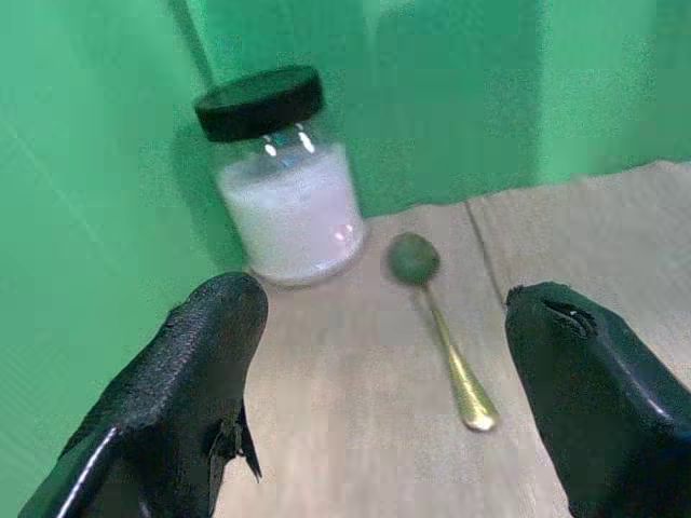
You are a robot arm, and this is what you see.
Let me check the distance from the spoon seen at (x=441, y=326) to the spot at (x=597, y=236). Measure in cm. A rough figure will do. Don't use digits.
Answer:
fifteen centimetres
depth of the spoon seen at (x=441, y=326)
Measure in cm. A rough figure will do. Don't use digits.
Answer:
thirty-two centimetres
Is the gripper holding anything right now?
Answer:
No, the gripper's two dark fingers are open with nothing held between them.
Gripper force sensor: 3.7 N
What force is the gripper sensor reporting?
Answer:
The gripper force sensor reports 3.7 N.
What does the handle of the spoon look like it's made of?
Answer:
It looks like shiny, gold-coloured metal.
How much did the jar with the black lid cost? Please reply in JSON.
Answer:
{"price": null, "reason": "The price of the jar can't be told from the photo."}
